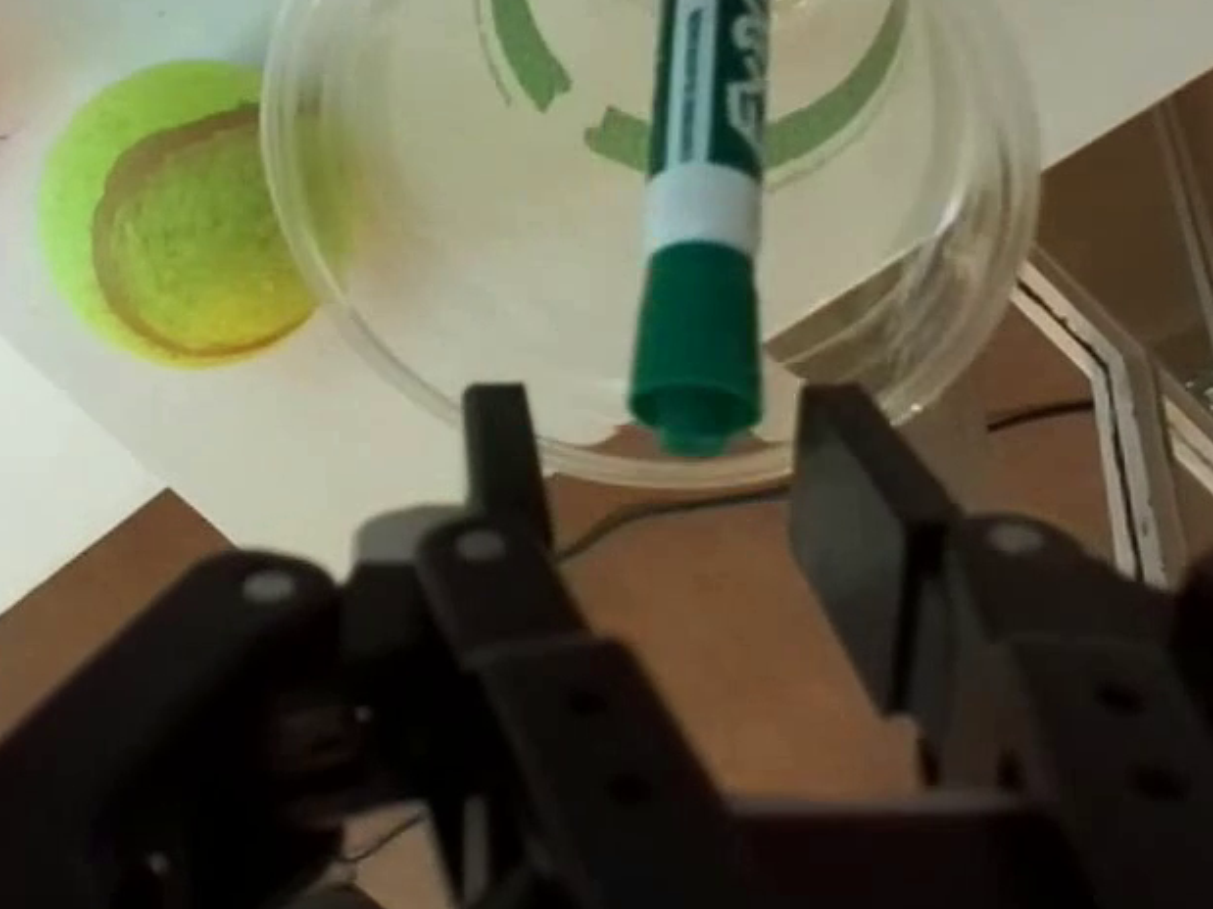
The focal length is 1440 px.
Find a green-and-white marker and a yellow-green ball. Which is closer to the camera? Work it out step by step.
Green-and-white marker: pixel (692, 375), depth ≈ 17.4 cm
Yellow-green ball: pixel (171, 267), depth ≈ 26.7 cm
Comparison: 17.4 < 26.7
Closer: green-and-white marker
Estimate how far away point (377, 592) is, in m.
0.129
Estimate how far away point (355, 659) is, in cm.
11.9
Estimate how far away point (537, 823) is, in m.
0.088
